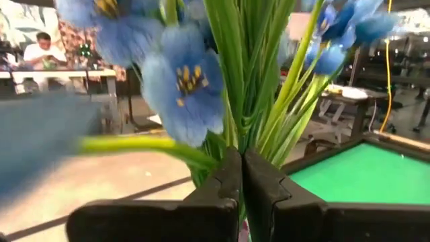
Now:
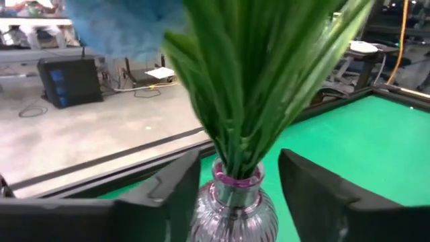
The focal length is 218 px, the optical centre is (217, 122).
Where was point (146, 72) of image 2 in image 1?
[148, 118]
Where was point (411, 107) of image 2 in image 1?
[402, 155]
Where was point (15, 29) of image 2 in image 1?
[28, 80]
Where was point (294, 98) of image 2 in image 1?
moved
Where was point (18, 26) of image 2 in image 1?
[32, 78]
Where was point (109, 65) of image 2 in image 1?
[113, 111]
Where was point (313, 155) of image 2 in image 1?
hidden
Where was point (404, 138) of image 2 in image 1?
[398, 188]
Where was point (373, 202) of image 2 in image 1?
on the gripper
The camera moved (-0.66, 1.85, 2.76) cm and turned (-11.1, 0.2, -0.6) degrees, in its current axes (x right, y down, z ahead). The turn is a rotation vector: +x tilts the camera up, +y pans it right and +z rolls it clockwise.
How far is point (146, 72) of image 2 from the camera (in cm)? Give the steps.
Match in image 1: (148, 118)
Lens distortion: small
Without the rotation = (148, 118) rotated by (11.1, -0.2, 0.6) degrees = (146, 74)
Shift in y = 74 − 72 = 2 px, too small to triangulate
Depth by eye ≈ 292.6 cm
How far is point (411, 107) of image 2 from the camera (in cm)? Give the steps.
Match in image 1: (402, 155)
Lens distortion: small
Without the rotation = (402, 155) rotated by (11.1, -0.2, 0.6) degrees = (399, 114)
Shift in x = 399 − 411 = -12 px
Pixels from centre = 399 − 217 = 182 px
Depth = (focal length × move right − pixels from centre × move ahead) / shift = (218 × (-0.66) − 182 × 2.76) / (-12) = (-143.88 − 502.32) / (-12) = -646.2 / (-12) = 53.9 cm
